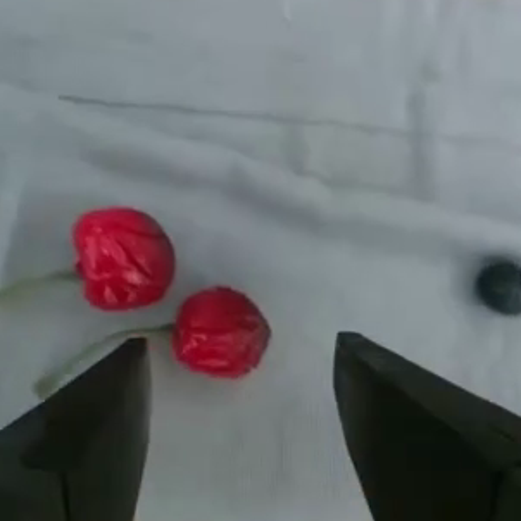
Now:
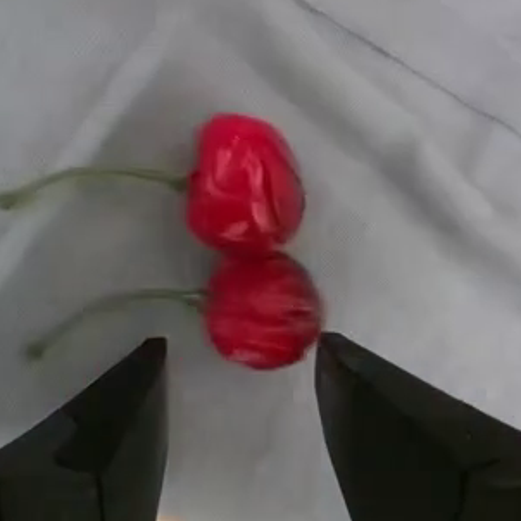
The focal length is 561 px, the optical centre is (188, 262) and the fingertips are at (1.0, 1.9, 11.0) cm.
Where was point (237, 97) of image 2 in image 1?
[92, 193]
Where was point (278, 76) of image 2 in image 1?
[117, 163]
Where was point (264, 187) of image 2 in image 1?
[129, 258]
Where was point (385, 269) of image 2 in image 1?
[268, 264]
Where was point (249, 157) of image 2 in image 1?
[107, 243]
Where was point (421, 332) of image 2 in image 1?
[322, 298]
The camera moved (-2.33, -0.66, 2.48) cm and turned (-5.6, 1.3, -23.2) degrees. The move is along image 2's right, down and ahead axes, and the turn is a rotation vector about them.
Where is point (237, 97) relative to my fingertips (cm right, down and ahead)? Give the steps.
Match in image 1: (92, 193)
Lens distortion: small
Without the rotation = (92, 193) rotated by (5.6, -1.3, 23.2) degrees = (124, 102)
Shift in x = 124 − 237 = -113 px
Pixels from centre = 124 − 188 = -64 px
Depth = (focal length × move right − pixels from centre × move ahead) ÷ shift = (561 × (-2.33) − (-64) × 2.48) ÷ (-113) = (-1307.13 − (-158.72)) ÷ (-113) = -1148.41 ÷ (-113) = 10.2 cm
Right of the camera = (x − centre x) × depth ÷ focal length = (237 − 188) × 10.2 ÷ 561 = 0.9 cm
Down from the camera = (y − centre y) × depth ÷ focal length = (97 − 262) × 10.2 ÷ 561 = -3.0 cm
From the fingertips = (right, down, depth) − fingertips = (0.9, -3.0, 10.2) − (1.0, 1.9, 11.0) = (-0.1, -4.9, -0.8) cm
Between the fingers? no
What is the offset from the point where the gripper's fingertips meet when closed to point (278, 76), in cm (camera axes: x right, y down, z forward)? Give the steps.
Match in image 1: (117, 163)
Lens distortion: small
Without the rotation = (117, 163) rotated by (5.6, -1.3, 23.2) degrees = (160, 83)
Shift in x = 160 − 278 = -118 px
Pixels from centre = 160 − 188 = -28 px
Depth = (focal length × move right − pixels from centre × move ahead) ÷ shift = (561 × (-2.33) − (-28) × 2.48) ÷ (-118) = (-1307.13 − (-69.44)) ÷ (-118) = -1237.69 ÷ (-118) = 10.5 cm
Right of the camera = (x − centre x) × depth ÷ focal length = (278 − 188) × 10.5 ÷ 561 = 1.7 cm
Down from the camera = (y − centre y) × depth ÷ focal length = (76 − 262) × 10.5 ÷ 561 = -3.5 cm
From the fingertips = (right, down, depth) − fingertips = (1.7, -3.5, 10.5) − (1.0, 1.9, 11.0) = (0.7, -5.4, -0.5) cm
Between the fingers? no
